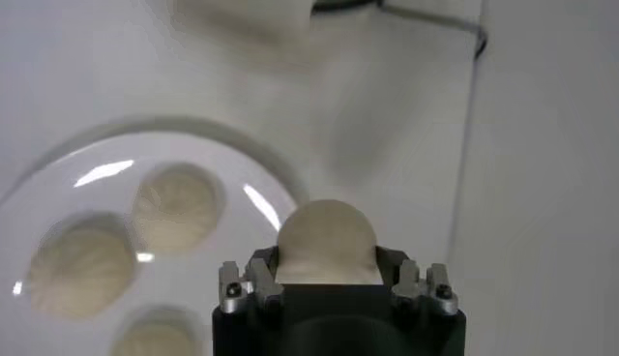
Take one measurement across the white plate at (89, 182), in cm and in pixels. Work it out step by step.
Actual size ≈ 19.3 cm
Edges: (147, 133), (147, 311)
Size in the image = 311 - 133 = 178 px
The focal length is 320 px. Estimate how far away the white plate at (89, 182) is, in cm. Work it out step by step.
Depth = focal length × actual size / size in the image = 320 × 19.3 / 178 = 34.7 cm
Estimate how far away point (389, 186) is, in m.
0.436
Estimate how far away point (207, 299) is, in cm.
36.0
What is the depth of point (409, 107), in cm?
45.1
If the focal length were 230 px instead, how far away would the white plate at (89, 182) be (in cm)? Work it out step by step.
Depth = focal length × actual size / size in the image = 230 × 19.3 / 178 = 24.9 cm
